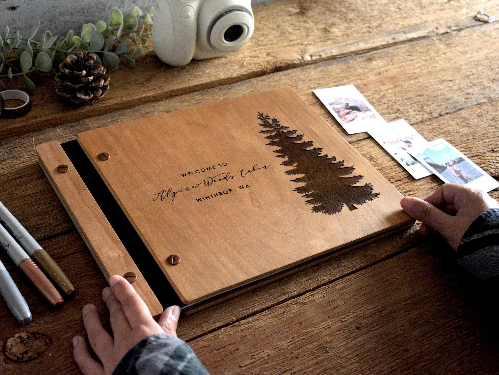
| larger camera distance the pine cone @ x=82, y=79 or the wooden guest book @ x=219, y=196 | The pine cone |
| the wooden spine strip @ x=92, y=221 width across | 2 centimetres |
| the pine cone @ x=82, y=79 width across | 5 centimetres |
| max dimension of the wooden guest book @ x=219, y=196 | 28 centimetres |
